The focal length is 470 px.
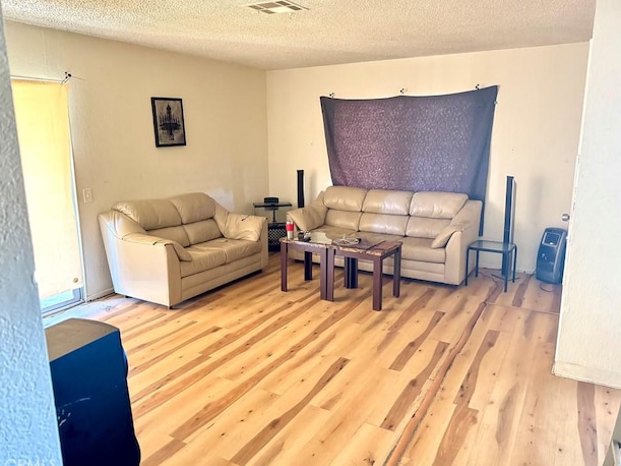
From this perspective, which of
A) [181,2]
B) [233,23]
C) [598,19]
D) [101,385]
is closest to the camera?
[101,385]

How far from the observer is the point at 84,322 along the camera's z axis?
1389 millimetres

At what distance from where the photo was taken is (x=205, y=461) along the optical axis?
7.08 feet

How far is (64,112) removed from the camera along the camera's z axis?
12.8 feet

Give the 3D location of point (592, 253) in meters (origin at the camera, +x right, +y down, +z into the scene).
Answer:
(1.61, 0.12, 2.67)

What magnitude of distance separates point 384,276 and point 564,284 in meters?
2.20

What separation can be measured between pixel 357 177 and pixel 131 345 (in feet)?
11.0

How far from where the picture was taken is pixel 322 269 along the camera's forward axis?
421cm

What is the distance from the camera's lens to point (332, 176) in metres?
5.92

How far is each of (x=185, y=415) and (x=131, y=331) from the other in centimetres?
132

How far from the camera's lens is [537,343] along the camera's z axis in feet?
10.9

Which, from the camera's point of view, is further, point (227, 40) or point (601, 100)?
point (227, 40)

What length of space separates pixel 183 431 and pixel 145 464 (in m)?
0.26

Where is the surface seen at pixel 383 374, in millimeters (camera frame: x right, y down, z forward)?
(454, 880, 2915)

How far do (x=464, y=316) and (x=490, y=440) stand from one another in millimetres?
1615

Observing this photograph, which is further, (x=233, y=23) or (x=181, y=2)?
(x=233, y=23)

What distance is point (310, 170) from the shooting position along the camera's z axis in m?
6.14

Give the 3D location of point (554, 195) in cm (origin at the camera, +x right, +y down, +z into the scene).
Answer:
(248, -38, 475)

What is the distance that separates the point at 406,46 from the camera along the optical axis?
4489 millimetres

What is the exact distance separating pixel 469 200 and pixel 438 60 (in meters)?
1.56

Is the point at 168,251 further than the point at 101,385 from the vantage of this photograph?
Yes

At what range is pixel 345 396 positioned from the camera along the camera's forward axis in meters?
2.68

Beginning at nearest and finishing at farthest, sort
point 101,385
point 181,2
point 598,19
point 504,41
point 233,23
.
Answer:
point 101,385, point 598,19, point 181,2, point 233,23, point 504,41
